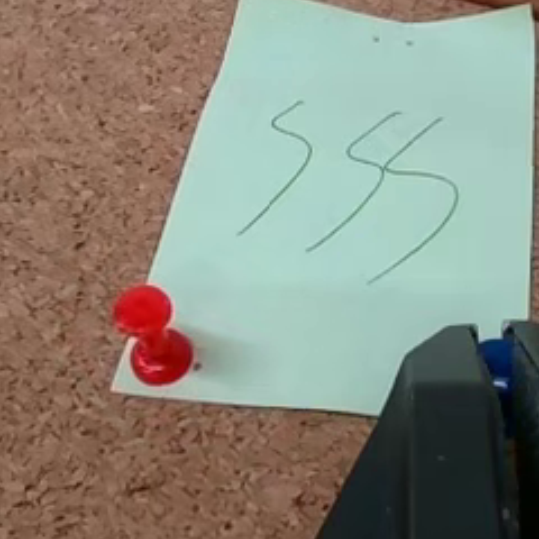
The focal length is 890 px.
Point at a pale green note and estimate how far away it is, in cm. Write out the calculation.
Position in the image: (351, 216)
Endpoints: (175, 192), (531, 216)
Apparent size = √((531 - 175)² + (216 - 192)²) = 357 px
Actual size ≈ 5.1 cm
Distance from the camera = focal length · actual size / apparent size = 890 · 5.1 / 357 = 12.7 cm
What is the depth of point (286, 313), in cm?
11.4
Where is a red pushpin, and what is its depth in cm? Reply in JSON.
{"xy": [160, 358], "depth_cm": 10.8}
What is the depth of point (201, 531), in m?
0.096
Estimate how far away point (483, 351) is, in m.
0.095
